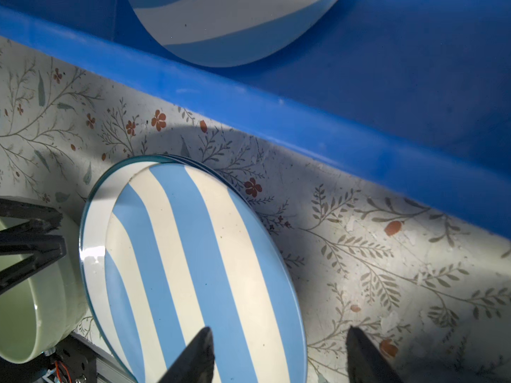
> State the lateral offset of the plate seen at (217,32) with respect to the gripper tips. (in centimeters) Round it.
left 4 centimeters
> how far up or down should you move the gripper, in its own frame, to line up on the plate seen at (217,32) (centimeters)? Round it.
up 11 centimeters
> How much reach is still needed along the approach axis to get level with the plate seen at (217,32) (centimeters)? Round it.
13 centimeters
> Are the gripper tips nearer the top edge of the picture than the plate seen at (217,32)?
no
